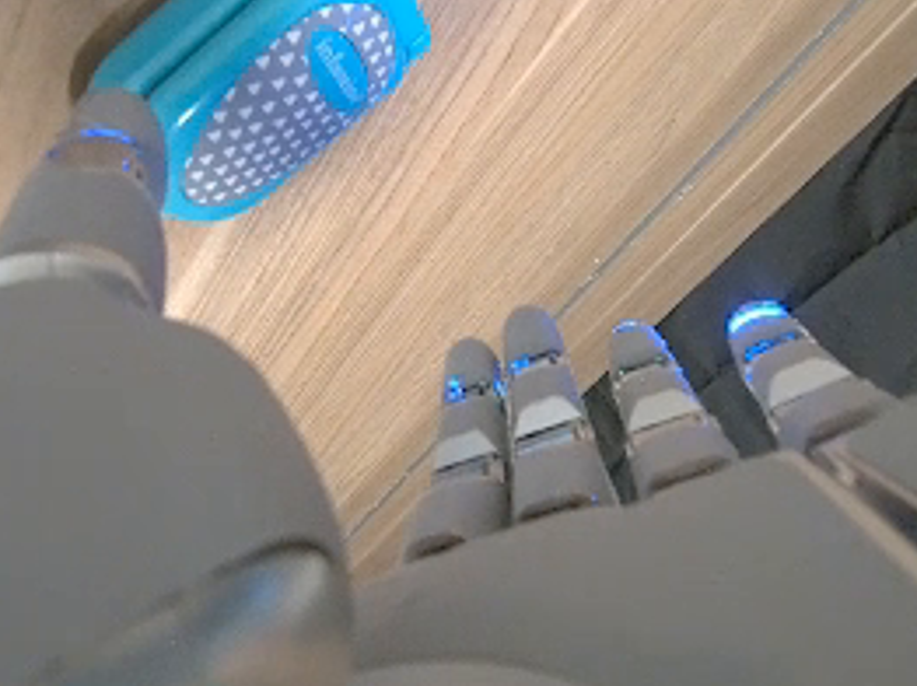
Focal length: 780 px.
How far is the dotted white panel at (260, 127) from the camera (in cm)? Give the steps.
True size ≈ 6.0 cm
Opposite edges: (185, 196), (383, 18)
Size in the image = √((383 - 185)² + (196 - 18)²) = 266 px
Distance = focal length × true size / size in the image = 780 × 6.0 / 266 = 17.6 cm
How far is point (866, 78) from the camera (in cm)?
55.6
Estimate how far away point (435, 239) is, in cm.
35.5
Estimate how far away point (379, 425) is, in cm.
51.7
